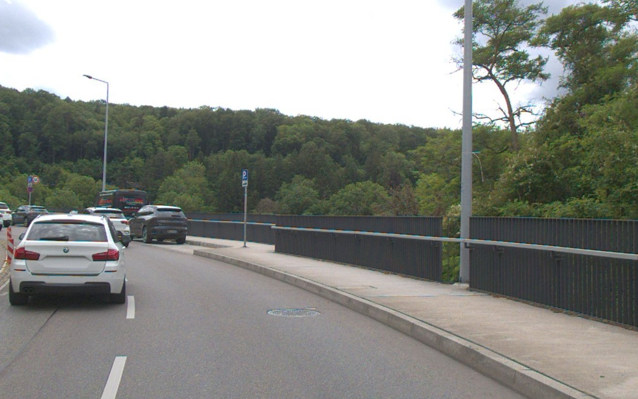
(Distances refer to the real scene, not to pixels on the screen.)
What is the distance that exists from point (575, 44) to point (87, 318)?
774 inches

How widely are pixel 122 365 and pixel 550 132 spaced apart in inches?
727

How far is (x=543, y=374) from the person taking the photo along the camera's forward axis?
6790 millimetres

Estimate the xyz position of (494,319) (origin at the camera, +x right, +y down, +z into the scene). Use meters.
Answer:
(2.30, 1.50, 10.24)

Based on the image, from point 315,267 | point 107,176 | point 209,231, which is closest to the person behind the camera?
point 315,267

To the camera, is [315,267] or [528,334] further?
[315,267]

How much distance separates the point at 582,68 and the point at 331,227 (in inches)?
373

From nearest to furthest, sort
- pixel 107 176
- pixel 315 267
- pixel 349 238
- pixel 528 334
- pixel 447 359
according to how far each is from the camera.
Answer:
pixel 447 359 < pixel 528 334 < pixel 315 267 < pixel 349 238 < pixel 107 176

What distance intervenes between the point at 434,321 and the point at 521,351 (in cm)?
221

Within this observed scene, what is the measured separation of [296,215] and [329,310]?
17.8 metres

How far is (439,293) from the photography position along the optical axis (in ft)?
44.1

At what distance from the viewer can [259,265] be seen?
20417mm

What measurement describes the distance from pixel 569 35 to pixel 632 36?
3678 millimetres

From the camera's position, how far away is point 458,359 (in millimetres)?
8350

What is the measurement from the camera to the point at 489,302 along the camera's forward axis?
1217 cm

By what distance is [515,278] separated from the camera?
42.8 feet

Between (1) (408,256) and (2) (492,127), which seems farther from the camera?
(2) (492,127)

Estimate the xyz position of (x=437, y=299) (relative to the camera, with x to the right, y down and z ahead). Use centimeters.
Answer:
(190, 154, 1248)

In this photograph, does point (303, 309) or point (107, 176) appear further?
point (107, 176)

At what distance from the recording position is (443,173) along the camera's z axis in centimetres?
2722

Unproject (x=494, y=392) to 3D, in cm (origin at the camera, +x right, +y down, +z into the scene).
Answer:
(153, 161, 682)

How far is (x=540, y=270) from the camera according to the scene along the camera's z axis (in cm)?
1226

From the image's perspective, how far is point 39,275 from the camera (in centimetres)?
1112
